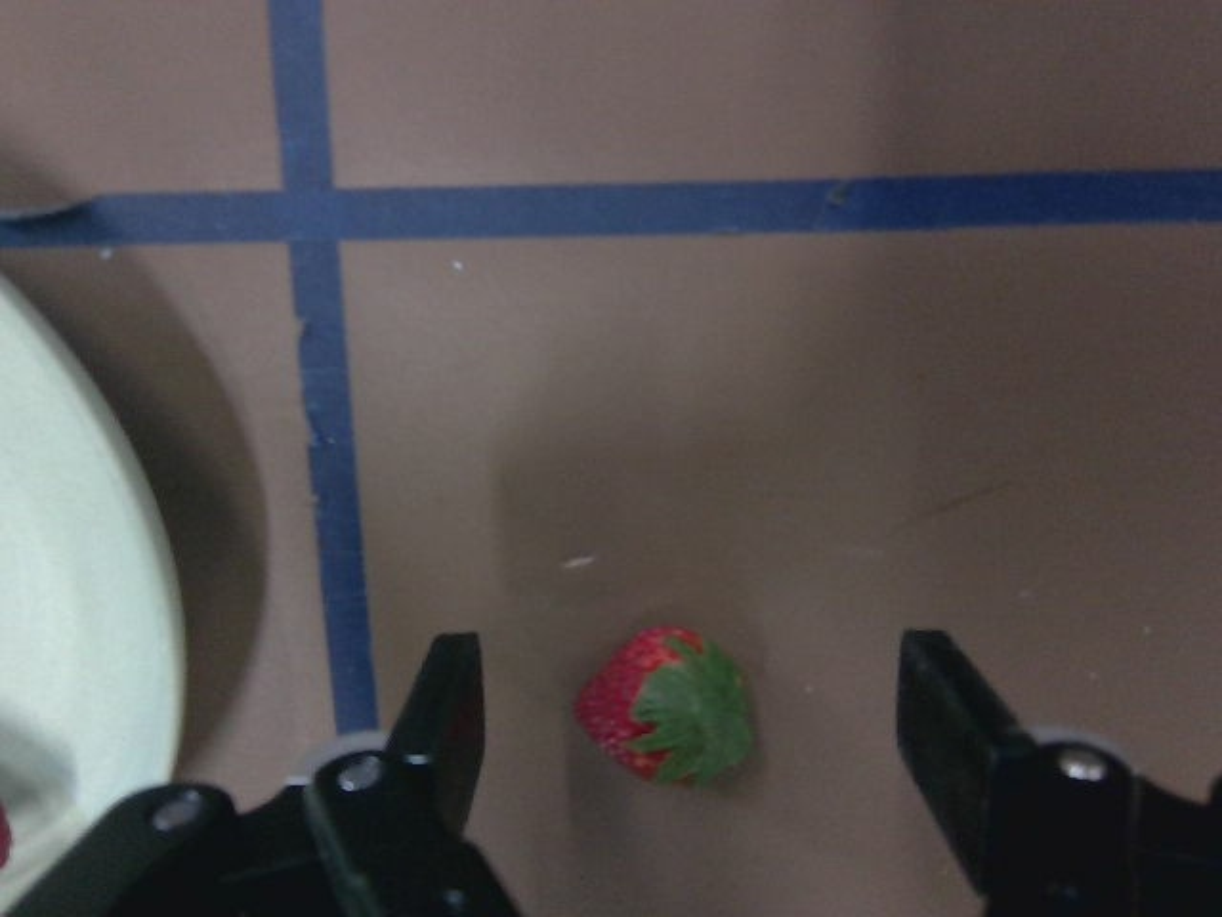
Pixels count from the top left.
**Question:** If this photo were rotated 180 degrees, which side would the plate near x=90, y=610 be on, left or right?
**Answer:** Right

**Question:** Sliding the plate near x=90, y=610 straight sideways out of the frame, which way is the longer trip, right or left?
**Answer:** Right

